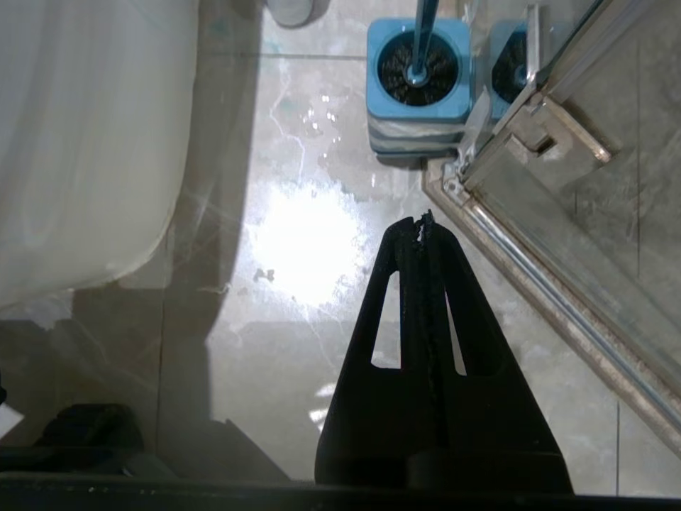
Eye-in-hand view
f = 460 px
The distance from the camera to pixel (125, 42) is 44.6 centimeters.
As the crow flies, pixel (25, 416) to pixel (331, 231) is 44.5 centimeters.
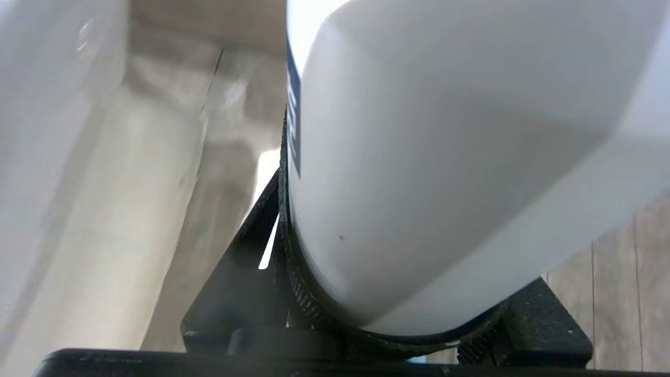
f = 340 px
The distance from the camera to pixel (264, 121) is 58.2 centimeters.
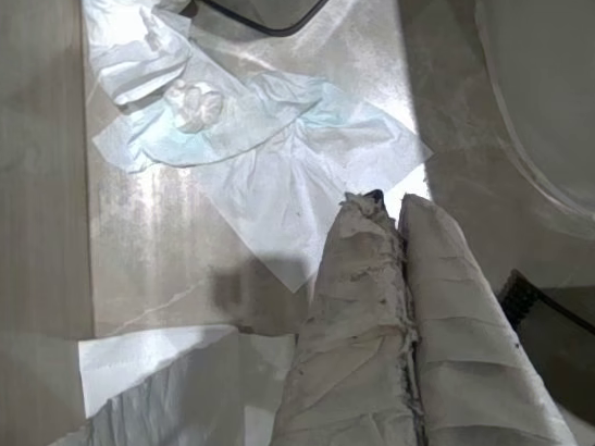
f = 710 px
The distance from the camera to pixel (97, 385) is 58.9 centimeters.
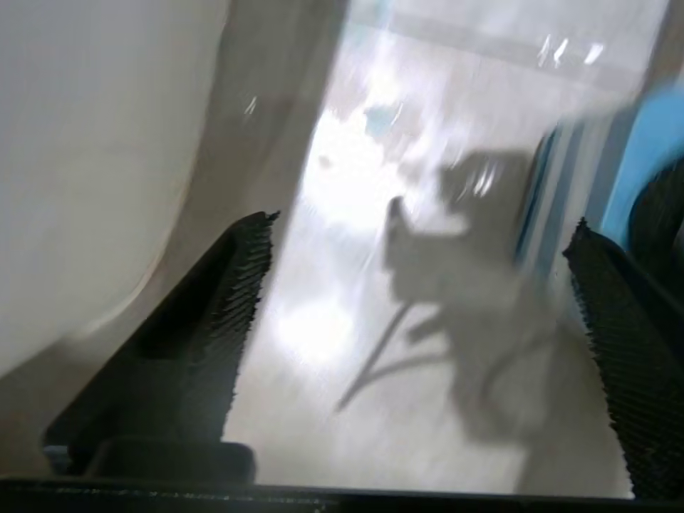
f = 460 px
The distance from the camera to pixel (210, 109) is 33.8 centimeters.
